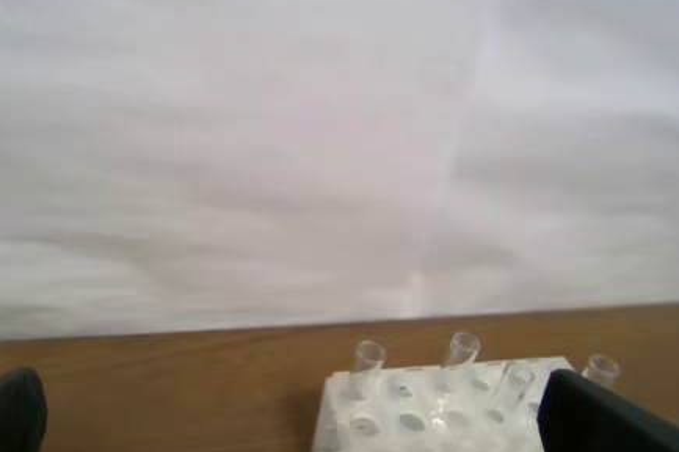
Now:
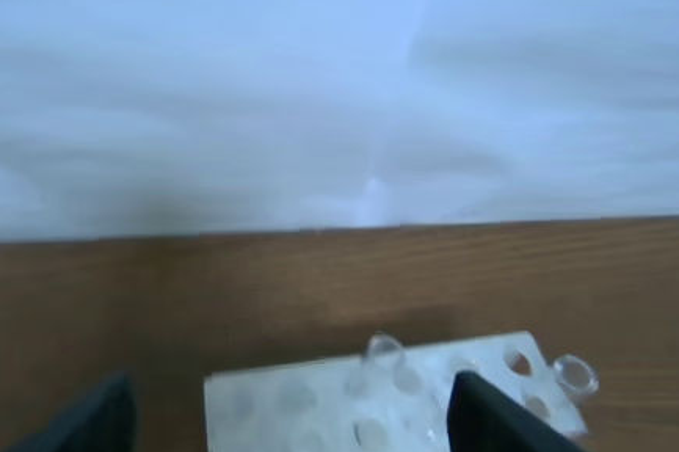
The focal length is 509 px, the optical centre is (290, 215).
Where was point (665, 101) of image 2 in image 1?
[615, 204]
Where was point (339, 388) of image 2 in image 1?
[428, 386]
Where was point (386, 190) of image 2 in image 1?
[423, 282]
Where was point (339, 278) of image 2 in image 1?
[394, 354]
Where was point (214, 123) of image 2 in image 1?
[300, 224]
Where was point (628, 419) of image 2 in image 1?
hidden
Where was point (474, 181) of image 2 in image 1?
[488, 272]
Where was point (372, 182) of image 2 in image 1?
[412, 274]
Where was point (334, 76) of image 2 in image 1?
[388, 187]
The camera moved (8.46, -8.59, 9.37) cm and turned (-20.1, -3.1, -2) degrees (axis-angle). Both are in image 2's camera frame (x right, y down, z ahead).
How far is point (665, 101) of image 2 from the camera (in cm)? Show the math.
In image 1: (615, 204)
Lens distortion: small
With the camera's turn undone = (615, 204) rotated by (20.1, 3.1, 2) degrees = (684, 26)
Disparity in y = 26 - 101 = -75 px
Pixels from centre = 26 - 215 = -189 px
Depth = (focal length * move down - pixels from centre * move ahead) / disparity = (509 * (-8.59) - (-189) * 9.37) / (-75) = (-4372.31 - (-1770.93)) / (-75) = -2601.38 / (-75) = 34.7 cm
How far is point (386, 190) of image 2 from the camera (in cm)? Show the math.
In image 1: (423, 282)
Lens distortion: small
With the camera's turn undone = (423, 282) rotated by (20.1, 3.1, 2) degrees = (456, 106)
Disparity in y = 106 - 190 = -84 px
Pixels from centre = 106 - 215 = -109 px
Depth = (focal length * move down - pixels from centre * move ahead) / disparity = (509 * (-8.59) - (-109) * 9.37) / (-84) = (-4372.31 - (-1021.33)) / (-84) = -3350.98 / (-84) = 39.9 cm
